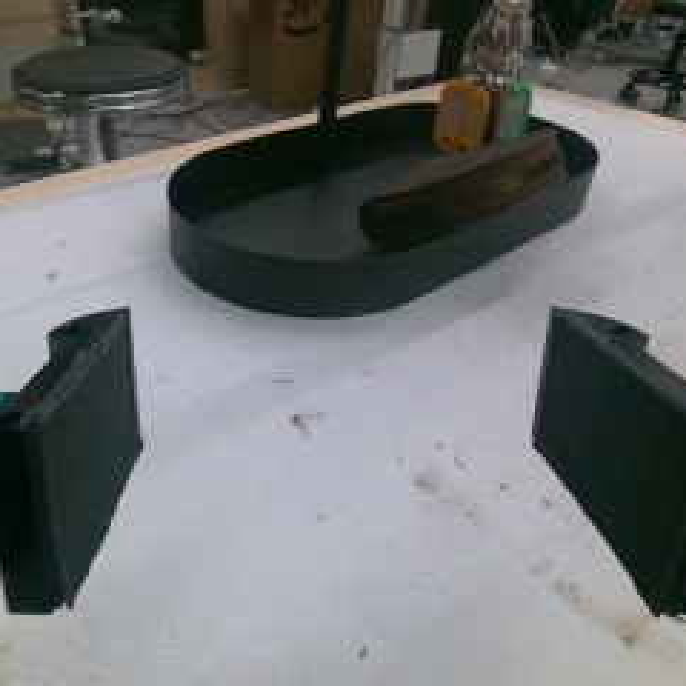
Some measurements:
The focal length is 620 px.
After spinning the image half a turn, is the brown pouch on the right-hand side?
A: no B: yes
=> A
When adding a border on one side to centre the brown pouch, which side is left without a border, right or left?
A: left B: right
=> A
